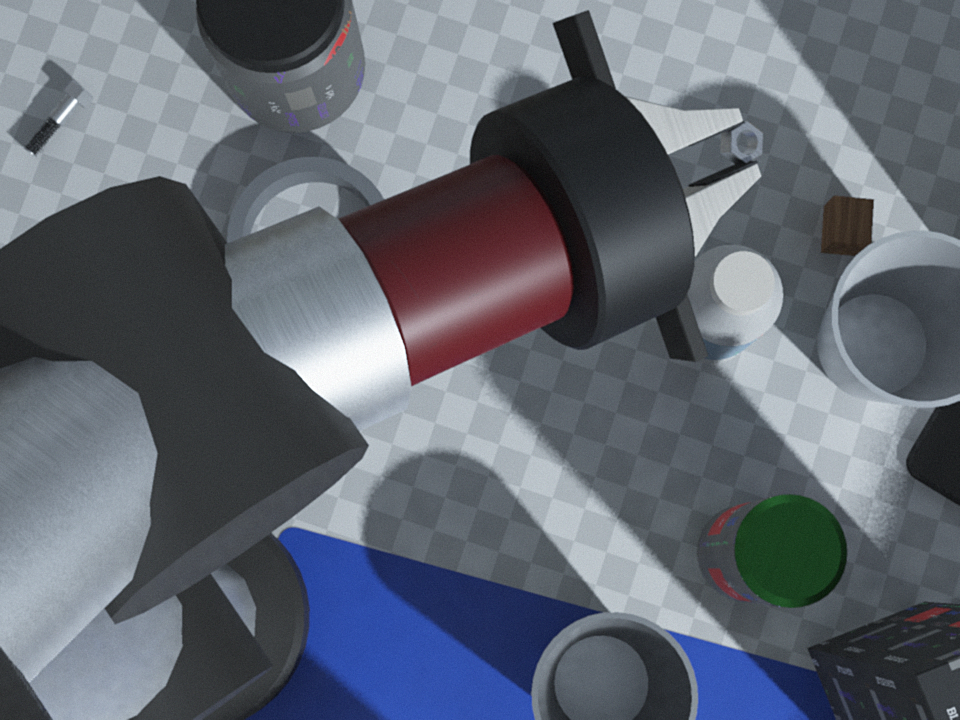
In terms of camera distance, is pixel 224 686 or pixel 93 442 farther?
pixel 224 686

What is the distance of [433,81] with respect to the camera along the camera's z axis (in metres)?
0.875

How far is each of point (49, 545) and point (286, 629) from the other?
1.418 ft

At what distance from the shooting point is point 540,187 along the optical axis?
0.475 metres

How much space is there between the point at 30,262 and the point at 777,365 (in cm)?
52.6

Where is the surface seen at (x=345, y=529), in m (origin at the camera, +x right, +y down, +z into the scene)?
(-0.075, 0.094, 0.840)

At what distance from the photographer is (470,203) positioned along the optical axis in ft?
1.529

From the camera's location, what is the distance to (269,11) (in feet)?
2.497

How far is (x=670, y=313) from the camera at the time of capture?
514 mm

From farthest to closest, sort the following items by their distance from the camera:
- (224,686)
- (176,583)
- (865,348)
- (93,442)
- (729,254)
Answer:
1. (865,348)
2. (729,254)
3. (224,686)
4. (176,583)
5. (93,442)

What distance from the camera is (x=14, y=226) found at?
864 millimetres

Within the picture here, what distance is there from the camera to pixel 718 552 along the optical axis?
2.485ft

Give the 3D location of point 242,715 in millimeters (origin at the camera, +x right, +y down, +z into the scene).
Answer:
(-125, 187, 793)

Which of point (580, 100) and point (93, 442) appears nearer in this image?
point (93, 442)

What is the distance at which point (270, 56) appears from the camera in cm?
75.8

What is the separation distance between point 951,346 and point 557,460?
0.731 feet

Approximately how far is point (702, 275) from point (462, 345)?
0.324 m
